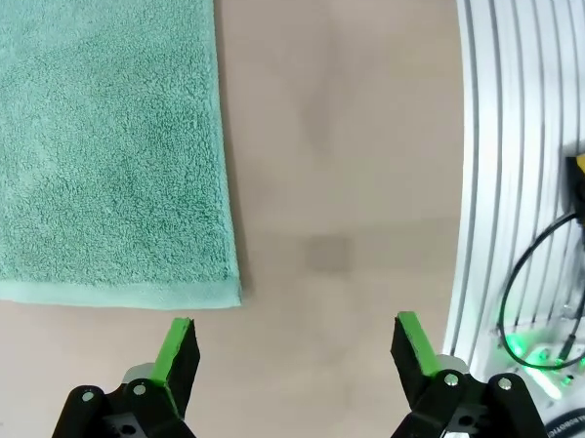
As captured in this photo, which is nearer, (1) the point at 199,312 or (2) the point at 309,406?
(1) the point at 199,312

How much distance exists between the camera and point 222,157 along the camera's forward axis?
0.191 metres

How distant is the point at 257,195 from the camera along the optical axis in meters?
0.197

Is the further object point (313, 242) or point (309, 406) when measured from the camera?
point (309, 406)

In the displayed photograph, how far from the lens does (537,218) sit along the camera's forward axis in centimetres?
34.1

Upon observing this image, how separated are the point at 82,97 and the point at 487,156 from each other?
358 mm

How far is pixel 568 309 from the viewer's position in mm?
371

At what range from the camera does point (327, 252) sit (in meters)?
0.205

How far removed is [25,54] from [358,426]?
37.2 cm

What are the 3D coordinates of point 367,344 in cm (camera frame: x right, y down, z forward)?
(5.0, 8.4, 22.3)

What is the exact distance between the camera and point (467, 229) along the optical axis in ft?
1.141

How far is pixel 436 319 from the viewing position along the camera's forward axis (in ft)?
0.704

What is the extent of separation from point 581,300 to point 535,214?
0.157m

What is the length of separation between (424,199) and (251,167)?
0.100 m

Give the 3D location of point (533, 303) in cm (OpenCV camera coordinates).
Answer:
(30.7, 10.7, 36.8)

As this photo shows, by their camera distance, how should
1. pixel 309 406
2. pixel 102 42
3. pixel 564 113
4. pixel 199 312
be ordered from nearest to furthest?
pixel 102 42, pixel 199 312, pixel 309 406, pixel 564 113

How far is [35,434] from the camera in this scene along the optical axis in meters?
0.284
